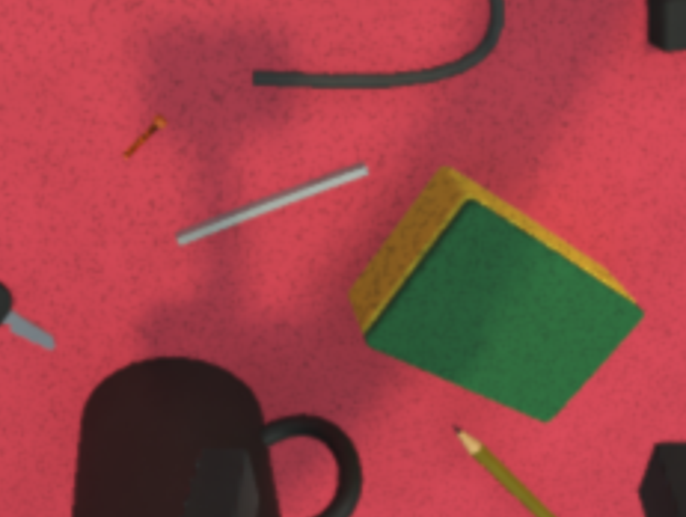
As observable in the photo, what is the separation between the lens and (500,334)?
0.932 ft

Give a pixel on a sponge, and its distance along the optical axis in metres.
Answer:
[491, 301], 0.275 metres

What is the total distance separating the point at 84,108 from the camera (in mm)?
245

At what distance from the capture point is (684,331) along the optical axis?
358 millimetres

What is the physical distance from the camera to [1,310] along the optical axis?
273mm

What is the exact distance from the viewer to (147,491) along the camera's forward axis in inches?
9.32

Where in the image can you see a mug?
(152, 473)

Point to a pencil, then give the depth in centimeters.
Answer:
(512, 482), 37.7 centimeters

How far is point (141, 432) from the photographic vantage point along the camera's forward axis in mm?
263

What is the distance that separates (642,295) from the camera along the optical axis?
13.36 inches

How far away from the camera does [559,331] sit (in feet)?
0.951
